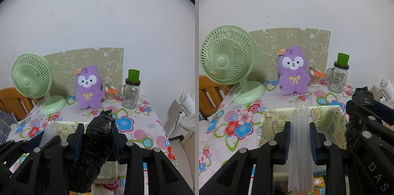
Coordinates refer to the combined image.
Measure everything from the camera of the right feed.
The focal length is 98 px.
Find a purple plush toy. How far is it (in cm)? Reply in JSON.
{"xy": [292, 70], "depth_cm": 39.4}
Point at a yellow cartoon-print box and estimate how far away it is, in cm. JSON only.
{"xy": [331, 115], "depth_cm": 25.7}
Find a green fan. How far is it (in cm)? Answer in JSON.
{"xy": [228, 59], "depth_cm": 22.2}
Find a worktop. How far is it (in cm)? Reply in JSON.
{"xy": [281, 99], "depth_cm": 41.3}
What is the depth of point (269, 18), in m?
0.323
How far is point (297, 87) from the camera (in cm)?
41.4
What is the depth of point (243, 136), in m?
0.263
